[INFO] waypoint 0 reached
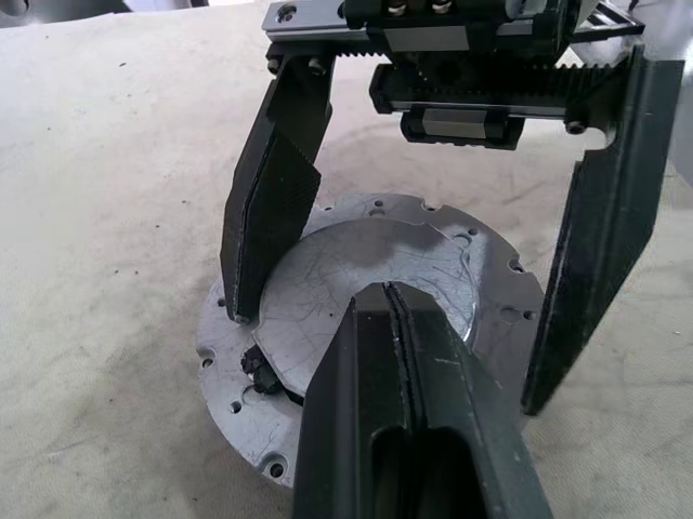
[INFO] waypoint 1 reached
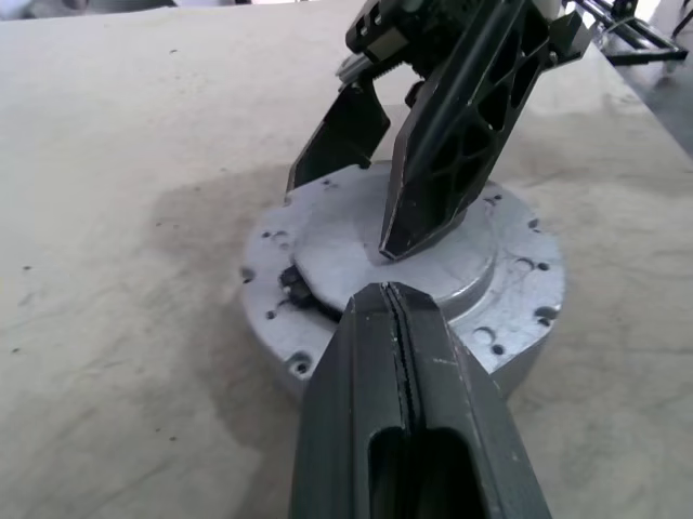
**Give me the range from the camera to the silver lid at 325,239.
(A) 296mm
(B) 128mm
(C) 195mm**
(B) 128mm

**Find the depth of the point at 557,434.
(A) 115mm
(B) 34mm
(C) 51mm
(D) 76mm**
(A) 115mm

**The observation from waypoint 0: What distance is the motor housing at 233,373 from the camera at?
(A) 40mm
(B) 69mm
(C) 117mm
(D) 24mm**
(C) 117mm

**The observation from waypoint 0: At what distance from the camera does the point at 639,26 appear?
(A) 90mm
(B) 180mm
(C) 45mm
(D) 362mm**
(A) 90mm

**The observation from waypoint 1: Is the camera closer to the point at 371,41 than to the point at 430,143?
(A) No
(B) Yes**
(A) No

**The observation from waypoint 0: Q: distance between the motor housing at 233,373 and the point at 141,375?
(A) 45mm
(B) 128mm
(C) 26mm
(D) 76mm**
(A) 45mm

